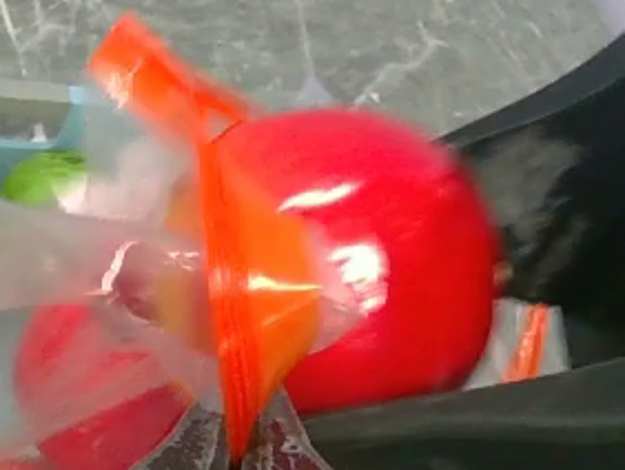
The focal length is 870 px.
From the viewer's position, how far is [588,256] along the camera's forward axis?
0.767ft

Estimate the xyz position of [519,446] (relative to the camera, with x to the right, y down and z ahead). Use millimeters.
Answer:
(35, 36, 145)

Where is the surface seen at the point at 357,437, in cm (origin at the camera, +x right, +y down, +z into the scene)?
(0.8, 3.5, 14.9)

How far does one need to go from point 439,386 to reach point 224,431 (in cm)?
6.6

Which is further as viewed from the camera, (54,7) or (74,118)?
(54,7)

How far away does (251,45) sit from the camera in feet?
2.052

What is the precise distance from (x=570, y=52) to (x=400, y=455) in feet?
2.438

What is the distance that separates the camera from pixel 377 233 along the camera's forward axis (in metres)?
0.163

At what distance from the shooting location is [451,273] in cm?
16.9

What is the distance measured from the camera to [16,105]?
407 millimetres

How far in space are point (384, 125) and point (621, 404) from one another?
0.076m

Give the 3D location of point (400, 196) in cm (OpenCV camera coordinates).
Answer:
(1.7, -0.7, 16.8)

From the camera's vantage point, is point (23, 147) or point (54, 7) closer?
point (23, 147)

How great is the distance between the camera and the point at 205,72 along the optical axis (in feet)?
1.934

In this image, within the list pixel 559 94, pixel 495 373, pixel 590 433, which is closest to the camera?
pixel 590 433

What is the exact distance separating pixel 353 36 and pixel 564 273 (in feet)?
1.576

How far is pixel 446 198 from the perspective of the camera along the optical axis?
17.4 cm

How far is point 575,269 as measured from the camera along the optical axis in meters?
0.236

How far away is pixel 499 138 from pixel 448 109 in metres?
0.491

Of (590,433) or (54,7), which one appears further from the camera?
(54,7)

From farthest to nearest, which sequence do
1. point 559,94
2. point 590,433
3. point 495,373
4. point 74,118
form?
1. point 495,373
2. point 74,118
3. point 559,94
4. point 590,433

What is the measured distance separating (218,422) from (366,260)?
2.05 inches

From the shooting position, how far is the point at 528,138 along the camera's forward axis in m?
0.210
